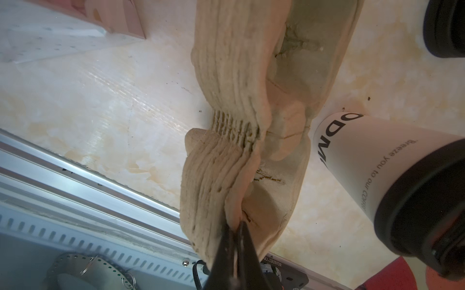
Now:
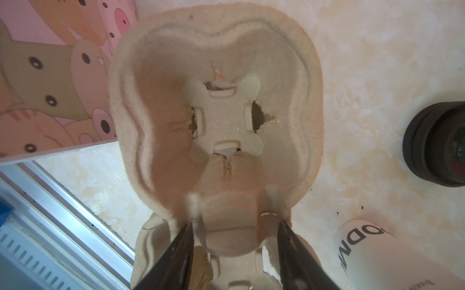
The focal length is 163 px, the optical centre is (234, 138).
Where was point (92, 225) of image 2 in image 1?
[64, 169]
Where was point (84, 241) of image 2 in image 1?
[61, 188]
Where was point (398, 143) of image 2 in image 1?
[421, 12]
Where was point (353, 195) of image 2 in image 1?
[362, 85]
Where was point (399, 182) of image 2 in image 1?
[411, 64]
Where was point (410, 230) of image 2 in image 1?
[409, 116]
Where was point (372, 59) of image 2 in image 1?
out of view
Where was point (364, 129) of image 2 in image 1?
out of view
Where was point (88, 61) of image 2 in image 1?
out of view
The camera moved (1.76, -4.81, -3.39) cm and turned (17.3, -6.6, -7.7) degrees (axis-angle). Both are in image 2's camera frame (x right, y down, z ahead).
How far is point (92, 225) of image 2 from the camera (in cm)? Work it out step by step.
Match in image 1: (64, 169)
Lens distortion: small, but non-square pixels can throw off triangulation
Estimated depth ≈ 22.2 cm
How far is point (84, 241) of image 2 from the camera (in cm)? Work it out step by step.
Match in image 1: (61, 188)
Lens distortion: small, but non-square pixels can throw off triangulation
Estimated depth ≈ 22.5 cm
